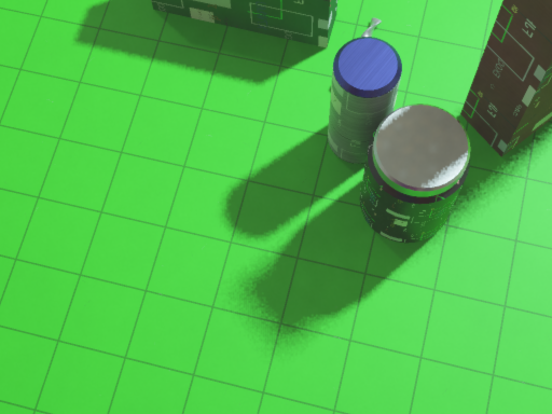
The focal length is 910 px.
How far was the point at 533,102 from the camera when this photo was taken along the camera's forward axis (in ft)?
2.372

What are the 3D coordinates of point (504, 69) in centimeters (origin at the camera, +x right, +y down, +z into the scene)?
(17.8, -10.7, 71.7)

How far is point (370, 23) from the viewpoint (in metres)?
0.862

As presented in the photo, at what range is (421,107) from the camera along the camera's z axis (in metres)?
0.700

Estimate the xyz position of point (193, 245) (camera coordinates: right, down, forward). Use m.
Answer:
(-0.072, 0.033, 0.791)

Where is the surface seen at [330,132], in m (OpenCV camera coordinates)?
(0.047, -0.065, 0.791)

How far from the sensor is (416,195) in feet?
2.255

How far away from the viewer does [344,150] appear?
792 millimetres

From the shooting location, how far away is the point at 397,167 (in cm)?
68.3

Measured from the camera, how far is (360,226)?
79.4cm

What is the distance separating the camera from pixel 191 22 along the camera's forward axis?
0.870 metres

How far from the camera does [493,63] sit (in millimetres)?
725
